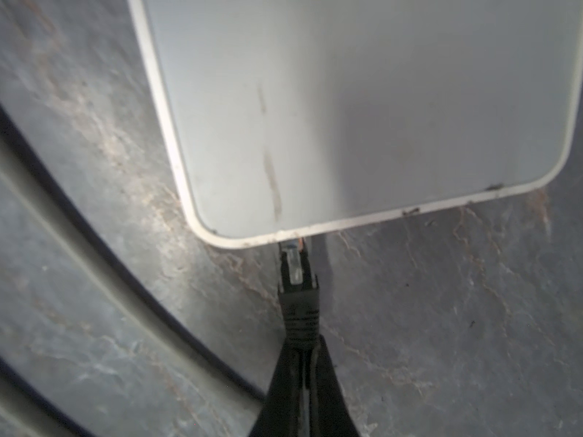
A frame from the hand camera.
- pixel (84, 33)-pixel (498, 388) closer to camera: pixel (84, 33)
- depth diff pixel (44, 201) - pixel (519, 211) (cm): -2.1
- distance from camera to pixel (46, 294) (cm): 8.1
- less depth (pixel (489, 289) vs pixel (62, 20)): pixel (62, 20)
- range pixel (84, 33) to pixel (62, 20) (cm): 0.5
